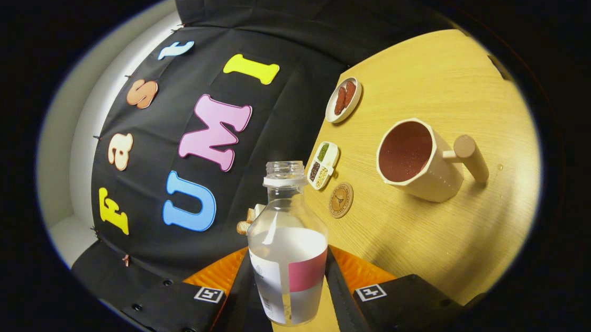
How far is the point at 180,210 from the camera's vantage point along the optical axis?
26.67 inches

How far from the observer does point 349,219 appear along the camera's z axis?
1.223ft

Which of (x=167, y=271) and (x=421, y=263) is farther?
(x=167, y=271)

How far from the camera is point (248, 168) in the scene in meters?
0.762

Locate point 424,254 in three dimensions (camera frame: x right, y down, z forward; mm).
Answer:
(200, 150, 175)

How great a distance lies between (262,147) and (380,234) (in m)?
0.641

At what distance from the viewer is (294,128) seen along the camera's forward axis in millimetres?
815

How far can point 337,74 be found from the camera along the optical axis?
887mm

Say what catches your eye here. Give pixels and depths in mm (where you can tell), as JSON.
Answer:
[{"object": "bottle", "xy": [288, 250], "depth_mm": 97}, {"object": "light wooden table", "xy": [441, 234]}, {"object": "round coaster", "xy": [341, 199], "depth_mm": 433}, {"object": "small oval dish", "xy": [343, 100], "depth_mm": 621}, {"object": "cream cup", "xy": [416, 160]}]

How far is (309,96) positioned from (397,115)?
568mm

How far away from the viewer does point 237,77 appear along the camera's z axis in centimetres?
74.5

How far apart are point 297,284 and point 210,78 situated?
0.979 metres

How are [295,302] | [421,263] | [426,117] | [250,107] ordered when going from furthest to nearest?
[250,107]
[426,117]
[421,263]
[295,302]

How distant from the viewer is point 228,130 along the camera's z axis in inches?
29.03

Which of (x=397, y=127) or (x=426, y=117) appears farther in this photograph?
(x=426, y=117)

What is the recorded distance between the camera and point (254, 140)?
0.767m

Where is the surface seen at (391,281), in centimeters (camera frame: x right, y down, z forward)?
(5.6, 7.4, 6.5)

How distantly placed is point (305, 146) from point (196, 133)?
1.712 ft
